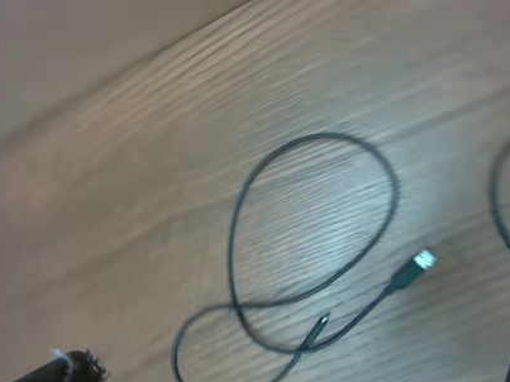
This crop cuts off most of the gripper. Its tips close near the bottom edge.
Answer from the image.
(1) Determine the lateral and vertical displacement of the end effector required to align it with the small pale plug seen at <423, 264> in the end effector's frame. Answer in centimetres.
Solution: 9.4 to the right, 9.8 down
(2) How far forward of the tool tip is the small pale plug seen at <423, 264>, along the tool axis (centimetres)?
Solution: 22.2
